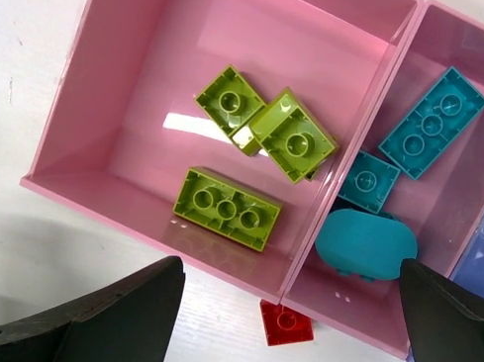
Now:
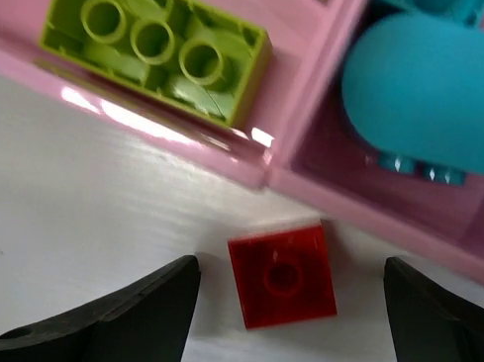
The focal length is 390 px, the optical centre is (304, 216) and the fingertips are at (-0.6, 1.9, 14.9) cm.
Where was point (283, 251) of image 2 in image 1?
[286, 309]
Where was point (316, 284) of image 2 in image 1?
[303, 325]
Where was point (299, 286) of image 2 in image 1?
[294, 326]
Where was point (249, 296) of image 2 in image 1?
[270, 329]
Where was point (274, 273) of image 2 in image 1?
[282, 318]
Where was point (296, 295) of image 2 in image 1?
[293, 330]
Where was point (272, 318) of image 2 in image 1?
[281, 341]
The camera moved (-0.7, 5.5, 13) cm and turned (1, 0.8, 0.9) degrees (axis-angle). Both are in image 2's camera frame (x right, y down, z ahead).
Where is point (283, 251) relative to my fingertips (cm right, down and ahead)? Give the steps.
Match in image 1: (286, 309)
Lens distortion: small
Without the rotation = (286, 309) rotated by (-1, -0.8, -0.9) degrees = (282, 317)
Disparity in y = 317 − 251 = 66 px
Pixels from centre = 317 − 216 = 101 px
Depth = (focal length × move down − pixels from centre × move ahead) ÷ disparity = (390 × 5.5 − 101 × 13) ÷ 66 = (2145 − 1313) ÷ 66 = 832 ÷ 66 = 12.6 cm
Right of the camera = (x − centre x) × depth ÷ focal length = (283 − 304) × 12.6 ÷ 390 = -0.7 cm
Down from the camera = (y − centre y) × depth ÷ focal length = (251 − 216) × 12.6 ÷ 390 = 1.1 cm
From the fingertips = (right, down, depth) − fingertips = (-0.7, 1.1, 12.6) − (-0.6, 1.9, 14.9) = (-0.1, -0.8, -2.3) cm
Between the fingers? no
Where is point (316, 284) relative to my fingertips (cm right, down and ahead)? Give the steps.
Match in image 1: (303, 325)
Lens distortion: small
Without the rotation = (303, 325) rotated by (-1, -0.8, -0.9) degrees = (299, 332)
Disparity in y = 332 − 284 = 48 px
Pixels from centre = 332 − 216 = 116 px
Depth = (focal length × move down − pixels from centre × move ahead) ÷ disparity = (390 × 5.5 − 116 × 13) ÷ 48 = (2145 − 1508) ÷ 48 = 637 ÷ 48 = 13.3 cm
Right of the camera = (x − centre x) × depth ÷ focal length = (316 − 304) × 13.3 ÷ 390 = 0.4 cm
Down from the camera = (y − centre y) × depth ÷ focal length = (284 − 216) × 13.3 ÷ 390 = 2.3 cm
From the fingertips = (right, down, depth) − fingertips = (0.4, 2.3, 13.3) − (-0.6, 1.9, 14.9) = (1.0, 0.4, -1.6) cm
Between the fingers? maybe
